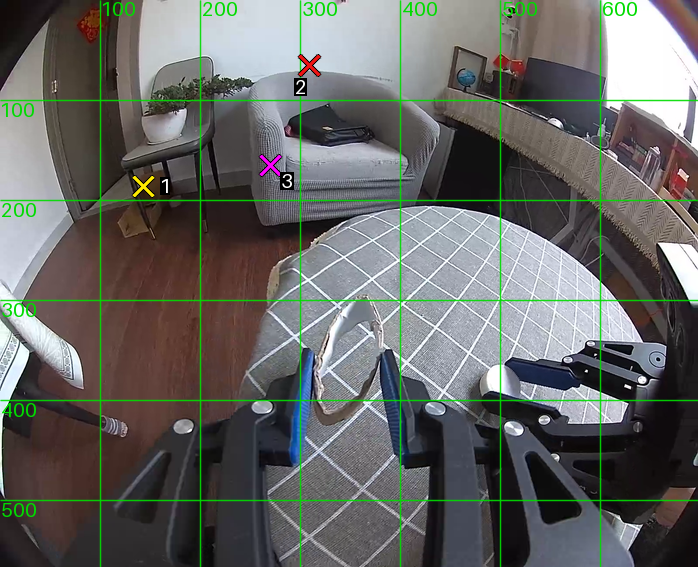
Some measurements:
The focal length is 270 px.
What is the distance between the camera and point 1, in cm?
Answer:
Maybe 117.1 cm.
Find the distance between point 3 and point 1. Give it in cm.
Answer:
Around 105.4 cm, point to point.
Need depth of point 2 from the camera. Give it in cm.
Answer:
101.6 cm or so.
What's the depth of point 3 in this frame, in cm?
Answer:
Close to 78.8 cm.
